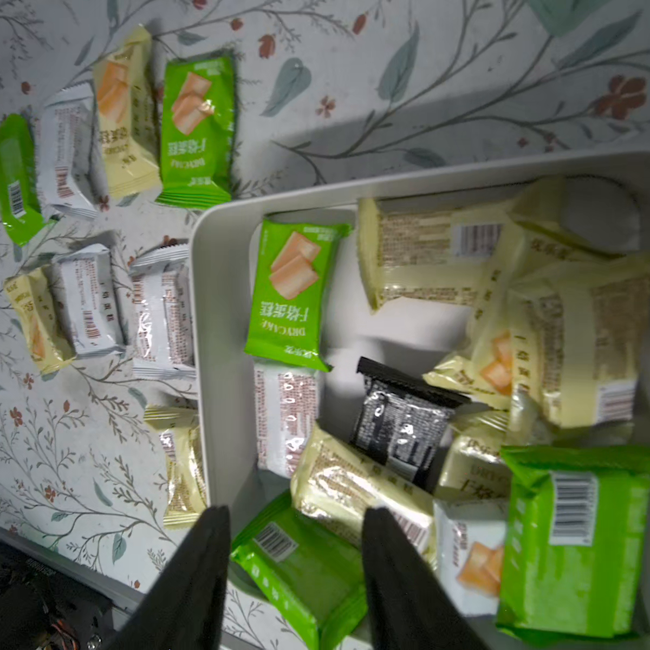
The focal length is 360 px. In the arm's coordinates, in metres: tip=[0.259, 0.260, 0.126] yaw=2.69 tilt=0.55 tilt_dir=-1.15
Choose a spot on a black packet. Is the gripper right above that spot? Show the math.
Black packet: at (407, 409)
Spot straight below the gripper: (381, 407)
Offset right in the image ≈ 0.012 m
Offset up in the image ≈ 0.001 m
Image right, in the arm's axes = (cos(yaw), sin(yaw)) = (cos(2.69), sin(2.69)) = (-0.900, 0.436)
Image up, in the arm's axes = (-sin(yaw), cos(yaw)) = (-0.436, -0.900)
Move = offset right · image right + offset up · image up = 0.012 · (-0.900, 0.436) + 0.001 · (-0.436, -0.900) = (-0.011, 0.004) m
New position = tip + move = (0.259, 0.260) + (-0.011, 0.004) = (0.248, 0.264) m
Length of the move = √((-0.011)² + 0.004²) = 0.012 m
Lined up (within 0.02 m)? 0.012 < 0.02, so yes
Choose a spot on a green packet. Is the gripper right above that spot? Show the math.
Green packet: at (301, 565)
Spot straight below the gripper: (381, 407)
Offset right in the image ≈ -0.031 m
Offset up in the image ≈ -0.069 m
Image right, in the arm's axes = (cos(yaw), sin(yaw)) = (cos(2.69), sin(2.69)) = (-0.900, 0.436)
Image up, in the arm's axes = (-sin(yaw), cos(yaw)) = (-0.436, -0.900)
Move = offset right · image right + offset up · image up = -0.031 · (-0.900, 0.436) + (-0.069) · (-0.436, -0.900) = (0.058, 0.049) m
New position = tip + move = (0.259, 0.260) + (0.058, 0.049) = (0.317, 0.309) m
Length of the move = √(0.058² + 0.049²) = 0.076 m
Lined up (within 0.02 m)? 0.076 ≥ 0.02, so no
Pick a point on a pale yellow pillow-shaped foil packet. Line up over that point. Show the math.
Pale yellow pillow-shaped foil packet: at (121, 71)
Spot straight below the gripper: (381, 407)
Offset right in the image ≈ -0.168 m
Offset up in the image ≈ 0.176 m
Image right, in the arm's axes = (cos(yaw), sin(yaw)) = (cos(2.69), sin(2.69)) = (-0.900, 0.436)
Image up, in the arm's axes = (-sin(yaw), cos(yaw)) = (-0.436, -0.900)
Move = offset right · image right + offset up · image up = -0.168 · (-0.900, 0.436) + 0.176 · (-0.436, -0.900) = (0.074, -0.232) m
New position = tip + move = (0.259, 0.260) + (0.074, -0.232) = (0.333, 0.028) m
Length of the move = √(0.074² + (-0.232)²) = 0.244 m
Lined up already (within 0.02 m)? 0.244 ≥ 0.02, so no
